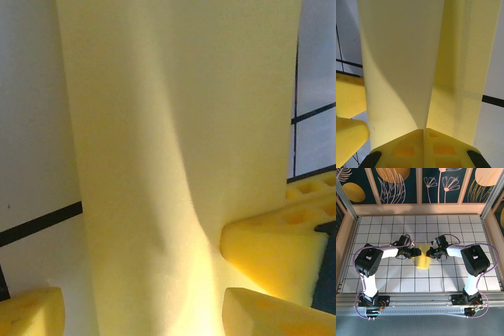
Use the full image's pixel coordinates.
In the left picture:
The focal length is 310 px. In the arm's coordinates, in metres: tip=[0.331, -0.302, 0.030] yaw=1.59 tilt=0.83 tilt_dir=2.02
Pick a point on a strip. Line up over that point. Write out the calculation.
Strip: pixel (178, 156)
Where the gripper would land: (106, 283)
Offset right in the picture ≈ 0.022 m
Offset up in the picture ≈ 0.044 m
Picture right, in the arm's axes = (cos(yaw), sin(yaw)) = (cos(1.59), sin(1.59)) = (-0.019, 1.000)
Picture up, in the arm's axes = (-sin(yaw), cos(yaw)) = (-1.000, -0.019)
Move = offset right · picture right + offset up · picture up = 0.022 · (-0.019, 1.000) + 0.044 · (-1.000, -0.019) = (-0.044, 0.021) m
New position = tip + move = (0.331, -0.302) + (-0.044, 0.021) = (0.287, -0.281) m
Length of the move = √((-0.044)² + 0.021²) = 0.049 m
Lined up to begin with (within 0.02 m)? 0.049 ≥ 0.02, so no
